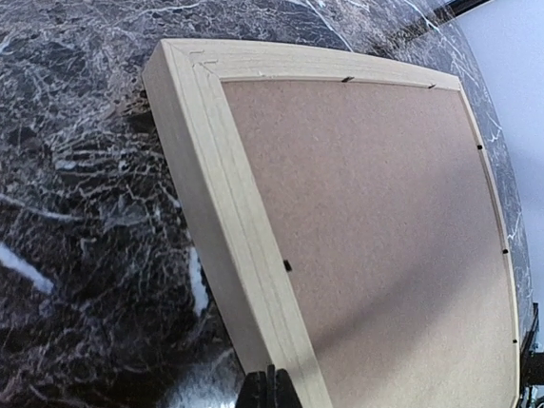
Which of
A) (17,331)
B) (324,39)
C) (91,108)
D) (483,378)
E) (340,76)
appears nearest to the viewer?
(17,331)

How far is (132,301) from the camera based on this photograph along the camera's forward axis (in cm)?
10.0

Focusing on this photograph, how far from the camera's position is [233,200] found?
0.336 ft

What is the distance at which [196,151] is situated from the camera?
0.099 metres

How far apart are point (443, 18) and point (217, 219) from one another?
23.58 inches

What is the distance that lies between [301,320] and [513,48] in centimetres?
79.3

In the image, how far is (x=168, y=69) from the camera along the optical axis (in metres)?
0.099

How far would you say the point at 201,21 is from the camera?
142 millimetres

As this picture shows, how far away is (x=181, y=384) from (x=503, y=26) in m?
0.863

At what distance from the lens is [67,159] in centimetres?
9.6

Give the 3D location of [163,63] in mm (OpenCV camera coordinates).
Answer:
(-37, -49, 101)

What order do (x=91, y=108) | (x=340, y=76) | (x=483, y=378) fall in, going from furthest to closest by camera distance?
(x=483, y=378), (x=340, y=76), (x=91, y=108)

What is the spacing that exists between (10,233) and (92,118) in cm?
5.0

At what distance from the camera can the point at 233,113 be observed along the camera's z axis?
11.6cm

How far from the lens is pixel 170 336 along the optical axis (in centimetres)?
10.6

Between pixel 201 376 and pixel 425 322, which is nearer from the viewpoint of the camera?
pixel 201 376

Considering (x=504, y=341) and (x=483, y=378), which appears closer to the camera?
(x=483, y=378)

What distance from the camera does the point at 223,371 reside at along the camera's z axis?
0.375 ft

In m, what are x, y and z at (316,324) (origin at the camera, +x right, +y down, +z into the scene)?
(0.018, 0.047, 0.122)

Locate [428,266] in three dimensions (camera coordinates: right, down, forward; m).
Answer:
(0.097, 0.038, 0.184)

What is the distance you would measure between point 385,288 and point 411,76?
161mm

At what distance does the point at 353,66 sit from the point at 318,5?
3.22 inches

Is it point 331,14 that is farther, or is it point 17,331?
point 331,14
